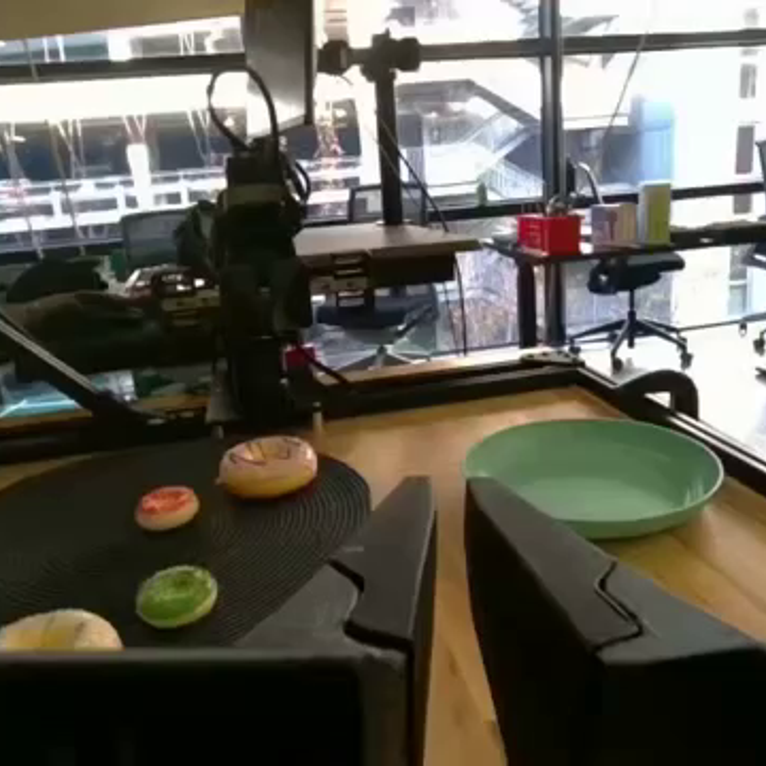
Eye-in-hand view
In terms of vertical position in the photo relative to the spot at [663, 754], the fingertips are further up.
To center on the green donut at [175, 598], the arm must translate left.
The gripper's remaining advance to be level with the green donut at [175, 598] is 25 cm.
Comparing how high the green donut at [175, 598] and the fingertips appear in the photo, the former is lower.
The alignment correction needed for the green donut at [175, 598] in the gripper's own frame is 14 cm to the left and 21 cm down.
